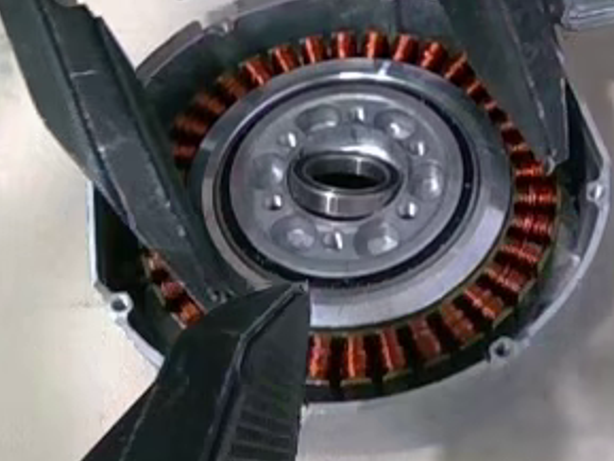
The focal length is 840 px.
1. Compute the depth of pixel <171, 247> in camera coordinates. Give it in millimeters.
Looks like 139 mm.
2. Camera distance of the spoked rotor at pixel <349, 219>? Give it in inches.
I'd estimate 6.2 in.
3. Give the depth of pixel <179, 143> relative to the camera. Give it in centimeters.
About 17.2 cm from the camera.
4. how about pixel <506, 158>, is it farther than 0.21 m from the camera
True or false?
false
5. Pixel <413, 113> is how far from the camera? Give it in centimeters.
I'd say 16.5 cm.
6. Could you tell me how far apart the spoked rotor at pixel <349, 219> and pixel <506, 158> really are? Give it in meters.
It comes to 0.032 m.
